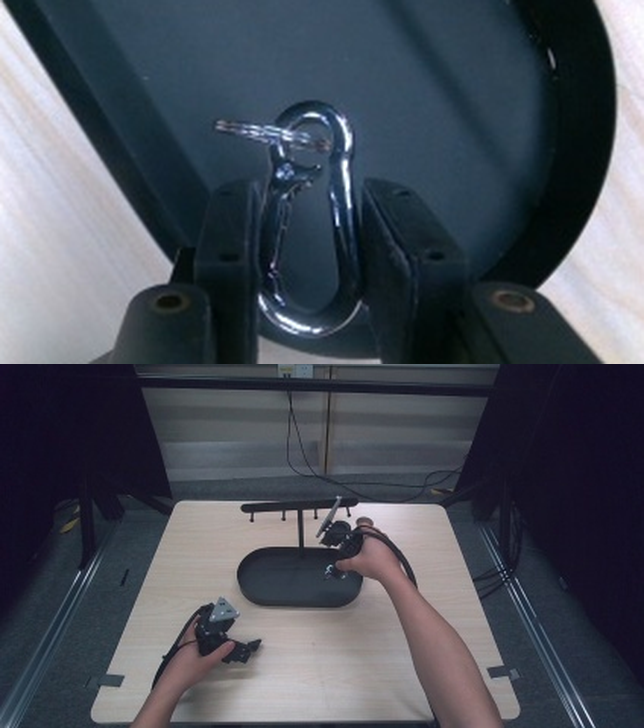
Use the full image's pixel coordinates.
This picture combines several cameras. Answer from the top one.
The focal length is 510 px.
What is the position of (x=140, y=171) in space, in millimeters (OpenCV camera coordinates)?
(-66, -4, 179)

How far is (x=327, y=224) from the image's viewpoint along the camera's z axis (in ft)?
0.62

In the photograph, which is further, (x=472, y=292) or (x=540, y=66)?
(x=540, y=66)

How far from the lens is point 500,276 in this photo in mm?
187

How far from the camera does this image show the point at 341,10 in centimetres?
18.4

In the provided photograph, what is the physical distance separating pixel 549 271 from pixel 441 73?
76 millimetres

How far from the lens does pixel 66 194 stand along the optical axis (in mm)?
177

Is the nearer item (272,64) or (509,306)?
(509,306)

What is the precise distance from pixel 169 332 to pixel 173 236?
12.4 centimetres

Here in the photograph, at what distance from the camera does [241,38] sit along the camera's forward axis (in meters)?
0.18

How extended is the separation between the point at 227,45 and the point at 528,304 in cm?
14.1

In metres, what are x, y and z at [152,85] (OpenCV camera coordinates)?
(-0.061, -0.035, 0.178)

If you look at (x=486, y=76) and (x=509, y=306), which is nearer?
(x=509, y=306)

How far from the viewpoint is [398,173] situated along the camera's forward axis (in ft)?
0.62

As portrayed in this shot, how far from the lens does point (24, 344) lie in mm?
178

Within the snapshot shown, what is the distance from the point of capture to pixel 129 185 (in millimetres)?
179

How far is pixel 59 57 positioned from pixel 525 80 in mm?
168
